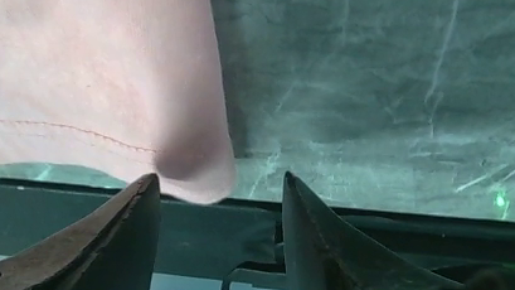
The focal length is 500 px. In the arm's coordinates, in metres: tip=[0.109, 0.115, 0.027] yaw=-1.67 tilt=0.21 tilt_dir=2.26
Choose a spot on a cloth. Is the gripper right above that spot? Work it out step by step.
Cloth: pixel (18, 14)
Going straight down, the gripper lands at: (222, 168)
Gap right in the picture ≈ -0.049 m
Gap up in the picture ≈ 0.051 m
Picture right, in the arm's axes = (cos(yaw), sin(yaw)) = (cos(-1.67), sin(-1.67)) = (-0.099, -0.995)
Picture up, in the arm's axes = (-sin(yaw), cos(yaw)) = (0.995, -0.099)
Move = gap right · picture right + gap up · picture up = -0.049 · (-0.099, -0.995) + 0.051 · (0.995, -0.099) = (0.056, 0.044) m
New position = tip + move = (0.109, 0.115) + (0.056, 0.044) = (0.165, 0.159) m
Length of the move = √(0.056² + 0.044²) = 0.071 m
Lined up (within 0.02 m)? 0.071 ≥ 0.02, so no
